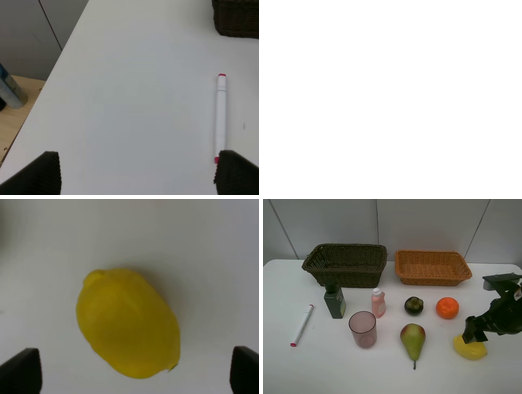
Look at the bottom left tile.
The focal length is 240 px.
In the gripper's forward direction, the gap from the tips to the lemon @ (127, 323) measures 5 cm.
